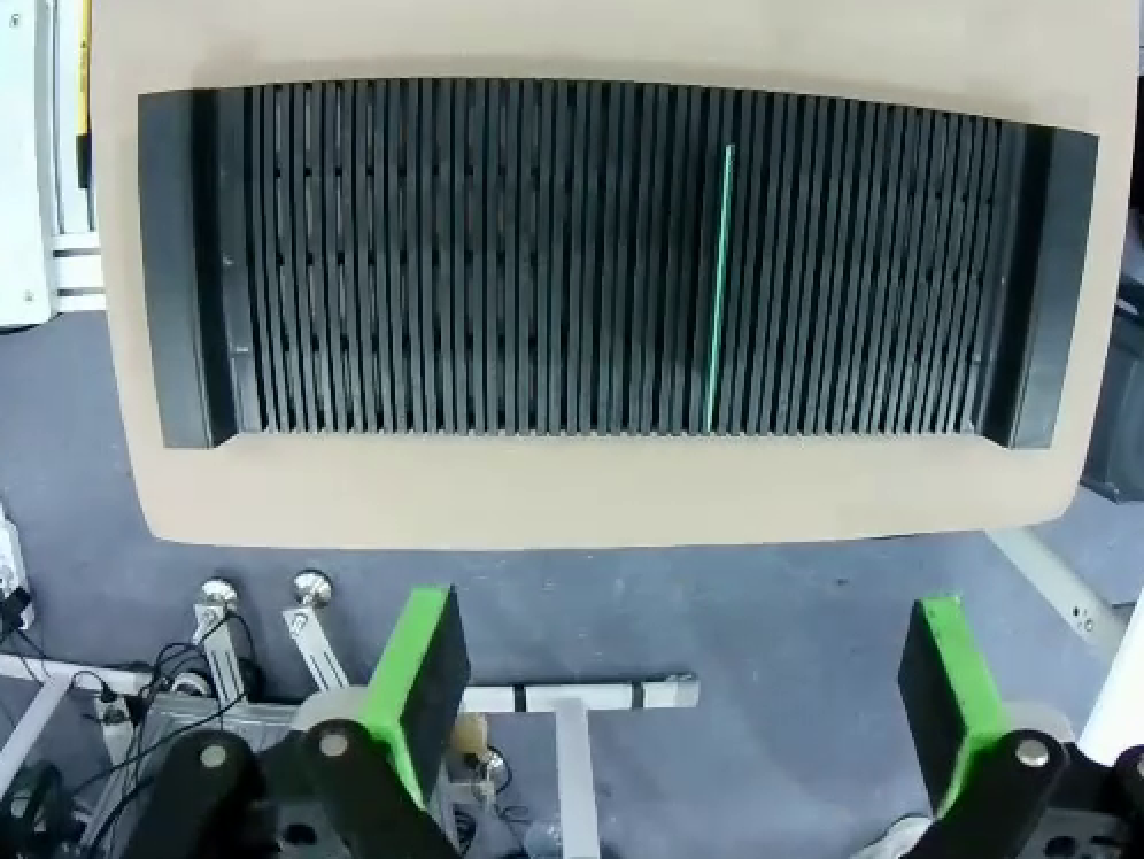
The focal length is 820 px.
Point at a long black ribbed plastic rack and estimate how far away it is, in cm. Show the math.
Location: (412, 256)
Edges: (617, 83), (617, 432)
Span in pixels = 432 - 83 = 349 px
Actual span: about 17.7 cm
Distance from the camera = focal length * actual span / span in pixels = 820 * 17.7 / 349 = 41.6 cm
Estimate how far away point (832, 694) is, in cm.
169.5
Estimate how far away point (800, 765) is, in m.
1.76
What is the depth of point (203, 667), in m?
1.42
